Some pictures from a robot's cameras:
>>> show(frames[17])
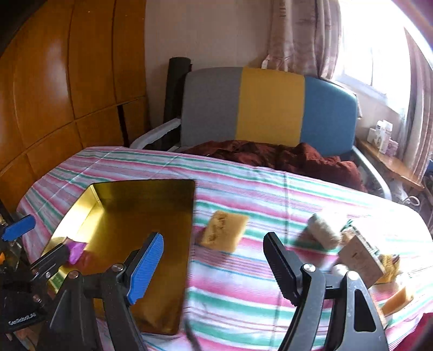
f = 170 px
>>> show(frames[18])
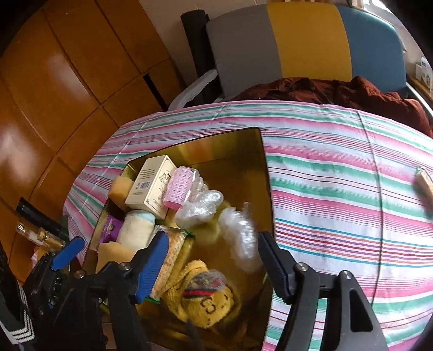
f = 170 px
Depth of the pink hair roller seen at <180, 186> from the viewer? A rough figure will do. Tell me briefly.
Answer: Somewhere near 240mm.
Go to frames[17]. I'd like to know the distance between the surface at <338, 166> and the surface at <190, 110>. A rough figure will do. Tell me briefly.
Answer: approx 894mm
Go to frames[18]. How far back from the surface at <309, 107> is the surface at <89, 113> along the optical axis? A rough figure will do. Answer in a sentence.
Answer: The surface at <89, 113> is 373mm farther back.
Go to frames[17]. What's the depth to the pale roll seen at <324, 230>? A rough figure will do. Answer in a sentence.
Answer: The depth is 236mm.
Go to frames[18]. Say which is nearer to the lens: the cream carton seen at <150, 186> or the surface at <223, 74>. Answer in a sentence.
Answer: It looks like the cream carton seen at <150, 186> is nearer.
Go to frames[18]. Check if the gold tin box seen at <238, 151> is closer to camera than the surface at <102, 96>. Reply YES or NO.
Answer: YES.
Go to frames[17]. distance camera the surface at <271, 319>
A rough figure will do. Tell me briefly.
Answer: 161mm from the camera.
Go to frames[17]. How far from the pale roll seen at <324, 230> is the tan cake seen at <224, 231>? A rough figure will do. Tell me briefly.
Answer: Somewhere around 179mm.
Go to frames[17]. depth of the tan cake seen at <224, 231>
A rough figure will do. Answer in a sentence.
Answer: The camera is 256mm from the tan cake seen at <224, 231>.
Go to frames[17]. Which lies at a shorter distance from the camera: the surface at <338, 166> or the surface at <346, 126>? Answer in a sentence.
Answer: The surface at <338, 166> is closer.
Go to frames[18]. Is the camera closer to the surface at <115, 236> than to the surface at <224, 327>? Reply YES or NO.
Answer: NO.
